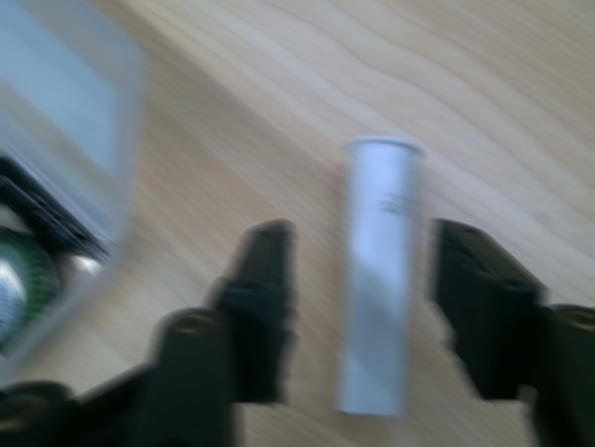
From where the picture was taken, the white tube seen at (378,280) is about 13.0 cm away.
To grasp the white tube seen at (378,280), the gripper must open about 2.0 cm.
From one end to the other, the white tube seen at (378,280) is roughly 8.7 cm.
